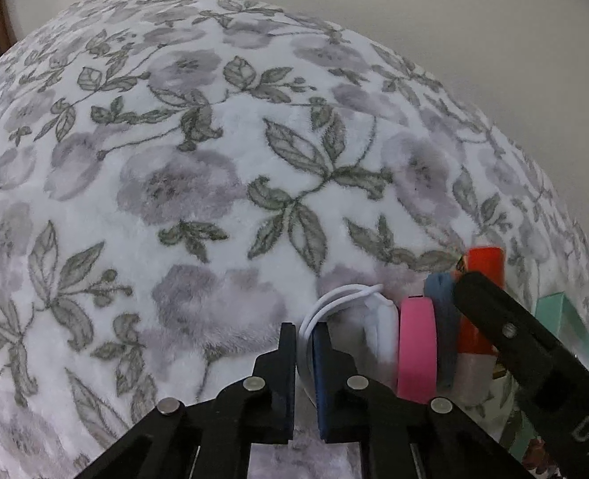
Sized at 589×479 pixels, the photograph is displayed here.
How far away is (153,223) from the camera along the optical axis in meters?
0.134

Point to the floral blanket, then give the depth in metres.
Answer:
[195, 187], 0.147 metres

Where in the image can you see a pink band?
(415,345)

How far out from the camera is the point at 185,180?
0.147 meters

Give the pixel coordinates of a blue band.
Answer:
[443, 325]

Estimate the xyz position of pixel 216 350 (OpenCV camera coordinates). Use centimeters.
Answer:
(-3.8, 5.2, 11.9)

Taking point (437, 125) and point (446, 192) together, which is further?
point (437, 125)

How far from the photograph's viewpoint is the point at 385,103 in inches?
8.29

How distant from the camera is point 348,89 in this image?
0.207 metres

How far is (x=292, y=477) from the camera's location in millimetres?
100

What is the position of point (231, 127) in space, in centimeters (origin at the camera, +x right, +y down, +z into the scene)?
(-4.1, -7.4, 16.7)

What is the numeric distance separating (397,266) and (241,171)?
0.354ft

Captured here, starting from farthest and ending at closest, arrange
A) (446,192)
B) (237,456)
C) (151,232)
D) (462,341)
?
(446,192) → (151,232) → (462,341) → (237,456)

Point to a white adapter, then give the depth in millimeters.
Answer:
(384, 334), 120 millimeters

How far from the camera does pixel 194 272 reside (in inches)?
5.13

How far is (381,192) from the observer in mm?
171

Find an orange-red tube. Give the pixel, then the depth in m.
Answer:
(483, 267), 0.101 m

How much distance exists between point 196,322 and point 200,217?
56 millimetres

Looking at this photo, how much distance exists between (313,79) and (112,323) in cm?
22.6

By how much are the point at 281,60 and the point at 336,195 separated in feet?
0.475

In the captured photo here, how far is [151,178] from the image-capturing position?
14.3 cm

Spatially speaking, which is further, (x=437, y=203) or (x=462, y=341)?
(x=437, y=203)
